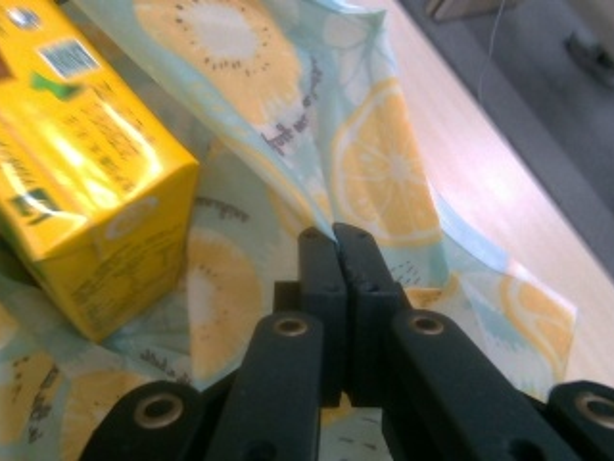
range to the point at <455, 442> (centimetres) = 4.9
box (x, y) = <50, 145>
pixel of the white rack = not in this picture
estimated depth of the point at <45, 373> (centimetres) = 13.9
